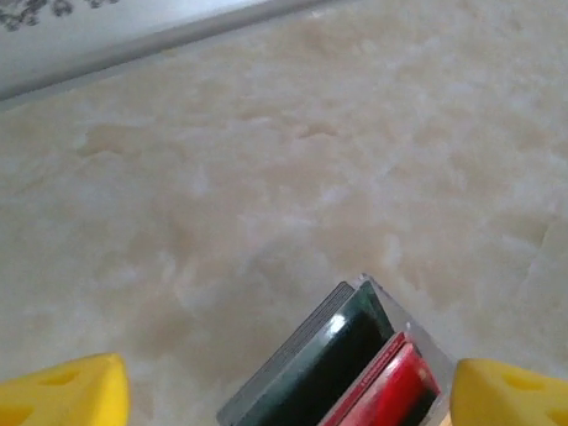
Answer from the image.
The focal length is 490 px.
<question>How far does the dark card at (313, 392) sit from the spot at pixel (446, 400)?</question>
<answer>I'd say 6.7 centimeters.</answer>
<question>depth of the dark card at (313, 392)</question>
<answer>Estimated at 22.3 centimeters.</answer>
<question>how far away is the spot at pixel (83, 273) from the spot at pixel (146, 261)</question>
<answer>About 3.9 centimeters apart.</answer>
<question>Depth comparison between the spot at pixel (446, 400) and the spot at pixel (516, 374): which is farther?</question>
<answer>The spot at pixel (446, 400) is the farther one.</answer>
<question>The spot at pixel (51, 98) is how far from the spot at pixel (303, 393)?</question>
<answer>That's roughly 28.6 centimeters.</answer>
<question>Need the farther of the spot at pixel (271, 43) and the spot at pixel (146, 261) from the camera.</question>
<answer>The spot at pixel (271, 43) lies farther out.</answer>
